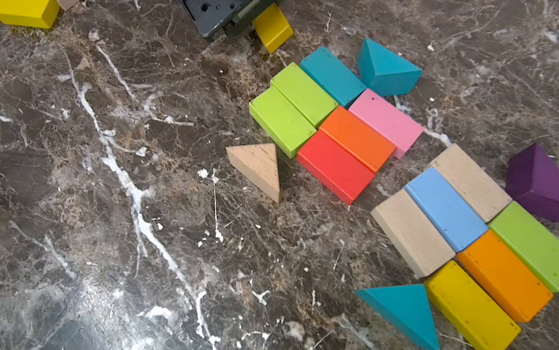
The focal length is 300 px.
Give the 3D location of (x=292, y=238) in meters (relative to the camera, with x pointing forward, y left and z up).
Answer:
(0.248, -0.010, -0.050)

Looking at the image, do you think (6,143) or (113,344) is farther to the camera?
(6,143)

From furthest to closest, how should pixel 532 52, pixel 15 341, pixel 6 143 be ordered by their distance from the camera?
1. pixel 532 52
2. pixel 6 143
3. pixel 15 341

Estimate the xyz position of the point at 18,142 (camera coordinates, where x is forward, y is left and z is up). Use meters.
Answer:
(0.274, 0.256, 0.030)

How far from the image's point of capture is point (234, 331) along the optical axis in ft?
0.718

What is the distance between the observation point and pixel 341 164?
258 millimetres

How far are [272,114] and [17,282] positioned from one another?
0.842ft

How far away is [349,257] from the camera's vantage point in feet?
0.799

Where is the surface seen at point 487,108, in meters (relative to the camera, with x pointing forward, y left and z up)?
(0.301, -0.188, 0.054)

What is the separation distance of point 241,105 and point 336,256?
0.158m

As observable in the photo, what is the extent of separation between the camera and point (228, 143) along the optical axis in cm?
28.0

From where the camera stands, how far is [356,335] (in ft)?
0.727

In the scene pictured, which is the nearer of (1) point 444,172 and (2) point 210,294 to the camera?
(2) point 210,294

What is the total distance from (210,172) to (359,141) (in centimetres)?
13.2

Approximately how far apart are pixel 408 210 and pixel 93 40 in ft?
1.154

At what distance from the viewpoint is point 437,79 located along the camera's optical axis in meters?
0.312

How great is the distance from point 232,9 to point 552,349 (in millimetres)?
327

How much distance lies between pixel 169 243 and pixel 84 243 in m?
0.076

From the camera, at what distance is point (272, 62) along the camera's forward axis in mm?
316

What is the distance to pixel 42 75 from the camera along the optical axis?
11.96 inches

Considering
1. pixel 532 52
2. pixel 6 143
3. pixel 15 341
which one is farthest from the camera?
pixel 532 52

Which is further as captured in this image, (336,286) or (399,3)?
(399,3)

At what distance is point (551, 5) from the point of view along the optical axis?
350 mm
